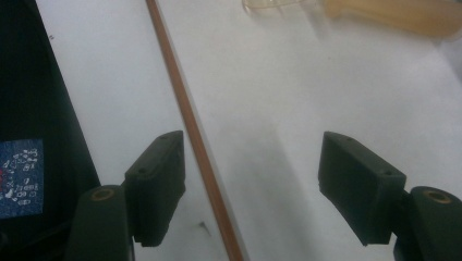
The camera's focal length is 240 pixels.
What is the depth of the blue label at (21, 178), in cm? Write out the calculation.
True span ≈ 4.9 cm
Opposite edges: (21, 140), (21, 215)
Span in pixels = 215 - 140 = 75 px
Distance = focal length × true span / span in pixels = 240 × 4.9 / 75 = 15.7 cm
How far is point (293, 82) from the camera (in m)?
0.142
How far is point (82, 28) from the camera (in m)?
0.147
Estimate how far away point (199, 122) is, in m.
0.140
